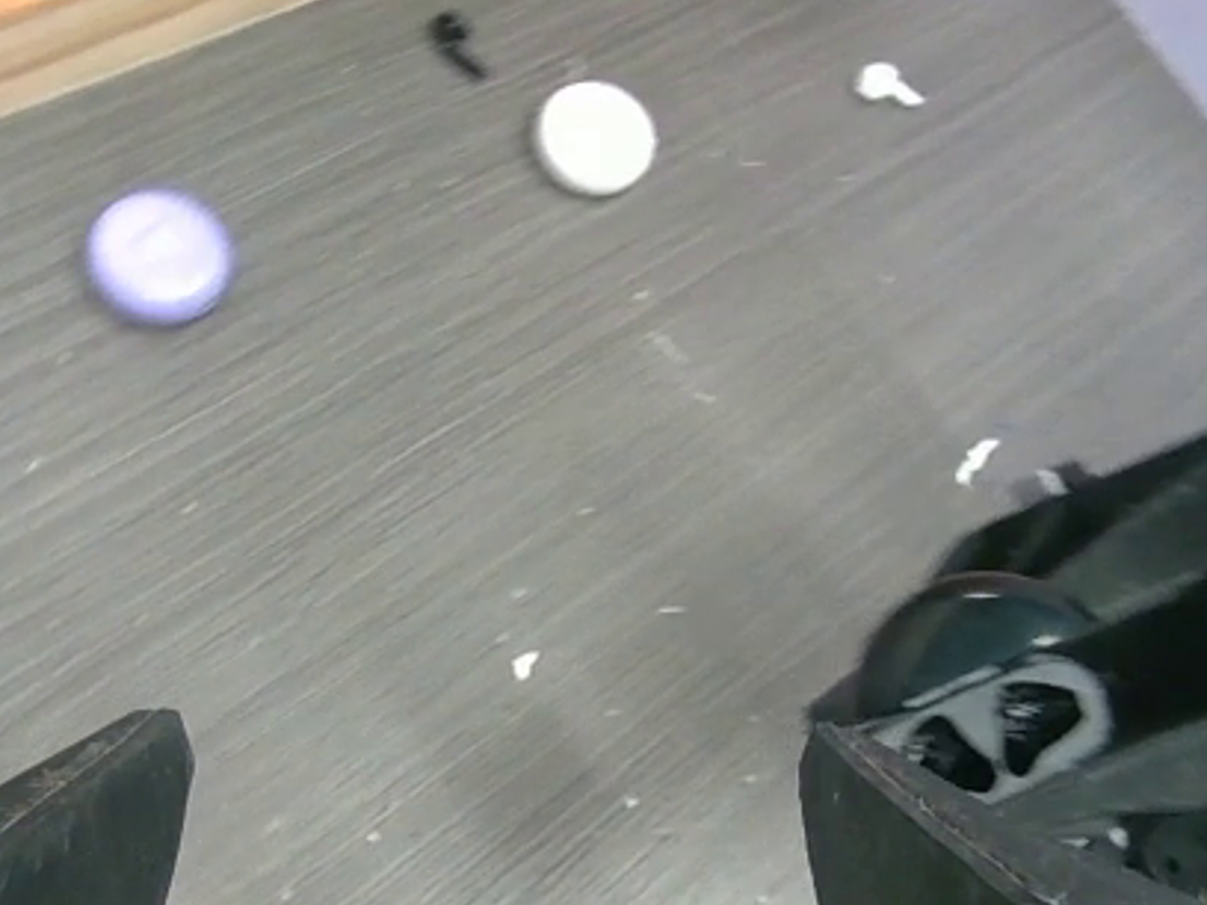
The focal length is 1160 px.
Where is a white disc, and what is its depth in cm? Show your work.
Location: (596, 137)
Opposite edges: (536, 140), (655, 140)
Size in pixels = 655 - 536 = 119 px
Real size ≈ 5.1 cm
Distance from the camera = focal length · real size / size in pixels = 1160 · 5.1 / 119 = 49.7 cm
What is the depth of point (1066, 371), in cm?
54.1
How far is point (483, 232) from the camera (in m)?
0.470
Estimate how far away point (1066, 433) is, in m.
0.530
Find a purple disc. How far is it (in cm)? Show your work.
Location: (161, 261)
Opposite edges: (87, 258), (232, 258)
Size in pixels = 232 - 87 = 145 px
Real size ≈ 5.0 cm
Distance from the camera = focal length · real size / size in pixels = 1160 · 5.0 / 145 = 40.0 cm
